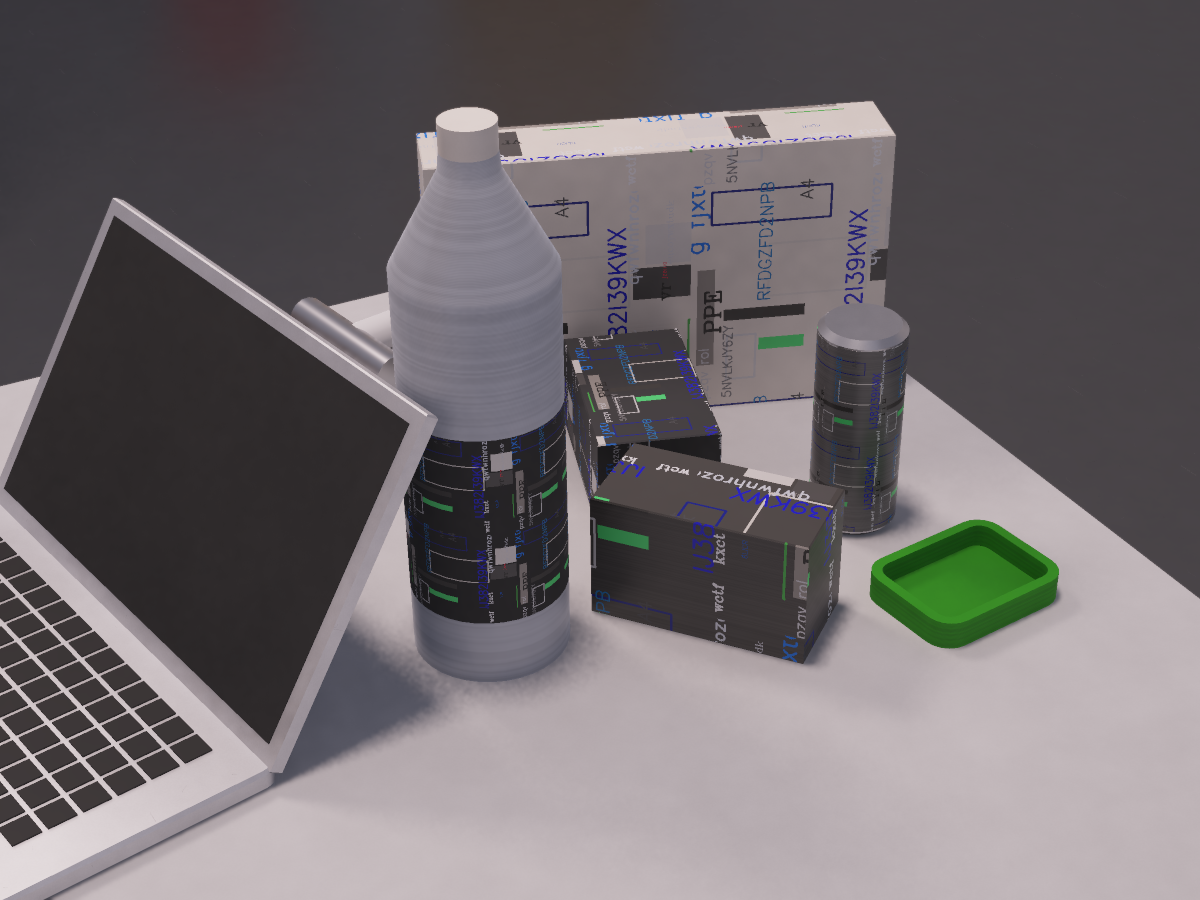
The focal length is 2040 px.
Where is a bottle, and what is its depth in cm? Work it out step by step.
Location: (487, 413)
Endpoints: (412, 399), (564, 388)
Apparent size = √((564 − 412)² + (399 − 388)²) = 152 px
Actual size ≈ 7.9 cm
Depth = focal length × actual size / apparent size = 2040 × 7.9 / 152 = 106.0 cm
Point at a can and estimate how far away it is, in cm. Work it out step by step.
Location: (860, 410)
Endpoints: (847, 534), (865, 303)
Apparent size = √((865 − 847)² + (534 − 303)²) = 232 px
Actual size ≈ 14.0 cm
Depth = focal length × actual size / apparent size = 2040 × 14.0 / 232 = 123.1 cm
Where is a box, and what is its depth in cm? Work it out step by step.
Location: (716, 551)
Endpoints: (590, 525), (839, 580)
Apparent size = √((839 − 590)² + (580 − 525)²) = 255 px
Actual size ≈ 14.4 cm
Depth = focal length × actual size / apparent size = 2040 × 14.4 / 255 = 115.2 cm
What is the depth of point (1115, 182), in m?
3.260
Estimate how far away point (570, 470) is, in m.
1.293
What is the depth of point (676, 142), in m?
1.263
